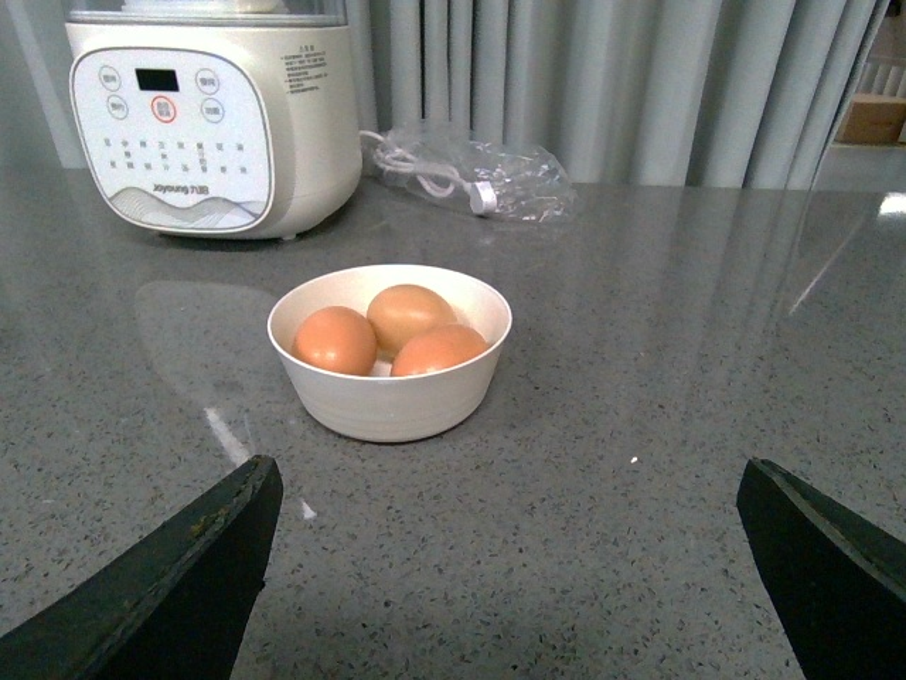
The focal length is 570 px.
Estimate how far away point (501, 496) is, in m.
0.239
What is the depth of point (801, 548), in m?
0.083
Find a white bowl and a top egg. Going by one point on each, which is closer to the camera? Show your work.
White bowl: pixel (378, 407), depth ≈ 24.2 cm
Top egg: pixel (406, 310), depth ≈ 29.4 cm
Depths: 24.2 < 29.4
Answer: white bowl
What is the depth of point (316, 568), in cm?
20.6
